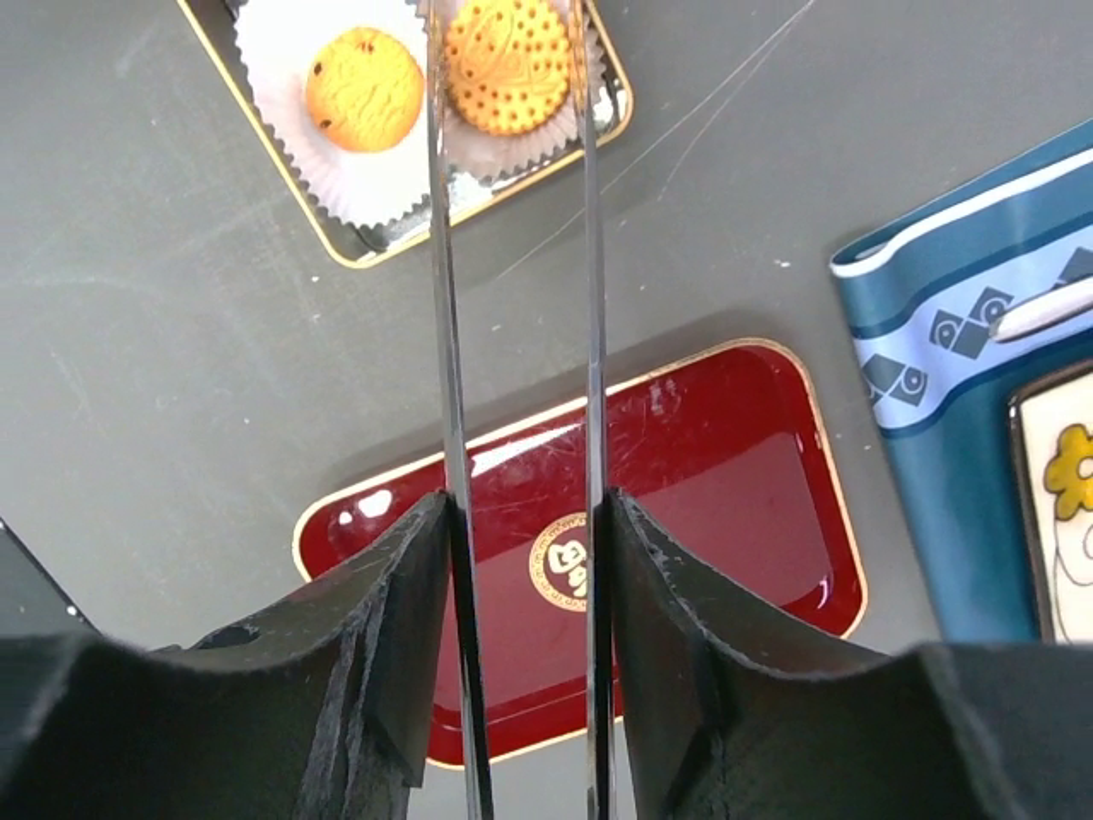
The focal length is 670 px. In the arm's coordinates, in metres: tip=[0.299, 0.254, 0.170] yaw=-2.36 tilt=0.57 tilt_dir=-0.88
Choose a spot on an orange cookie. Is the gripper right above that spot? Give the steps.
Orange cookie: pixel (366, 84)
Spot straight below the gripper: (513, 358)
Error right in the image ≈ -0.054 m
Error up in the image ≈ 0.106 m
Image right, in the arm's axes = (cos(yaw), sin(yaw)) = (cos(-2.36), sin(-2.36)) = (-0.710, -0.704)
Image up, in the arm's axes = (-sin(yaw), cos(yaw)) = (0.704, -0.710)
Move = error right × image right + error up × image up = -0.054 × (-0.710, -0.704) + 0.106 × (0.704, -0.710) = (0.113, -0.037) m
Goal = tip + move = (0.299, 0.254) + (0.113, -0.037) = (0.412, 0.217) m
Length of the move = √(0.113² + (-0.037)²) = 0.119 m
Lined up (within 0.02 m)? 0.119 ≥ 0.02, so no
